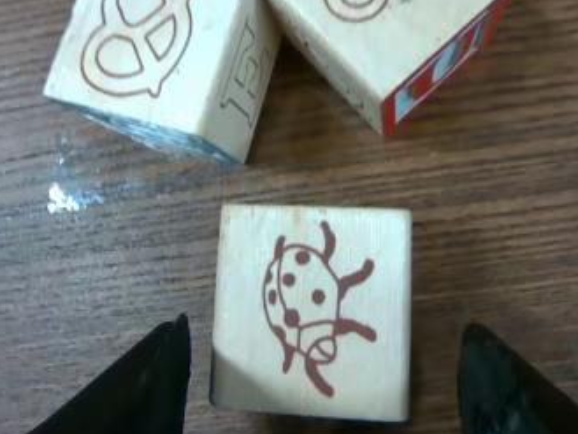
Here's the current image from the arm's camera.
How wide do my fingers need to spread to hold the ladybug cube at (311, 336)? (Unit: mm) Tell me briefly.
Measured across, the ladybug cube at (311, 336) comes to 29mm.

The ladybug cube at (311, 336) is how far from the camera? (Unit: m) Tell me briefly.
The ladybug cube at (311, 336) sits 0.083m from the camera.

